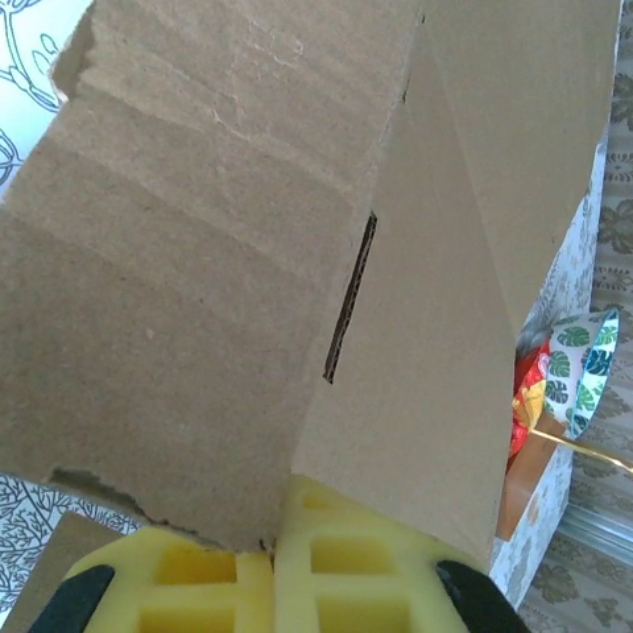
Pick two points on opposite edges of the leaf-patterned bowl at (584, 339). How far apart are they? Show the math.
Physical size: about 11.8 cm
Edge pixels: (569, 438), (587, 314)
Size in pixels = sqrt((587 - 569)^2 + (438 - 314)^2) = 125 px
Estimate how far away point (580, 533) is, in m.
0.871
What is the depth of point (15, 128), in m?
0.125
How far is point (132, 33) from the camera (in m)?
0.074
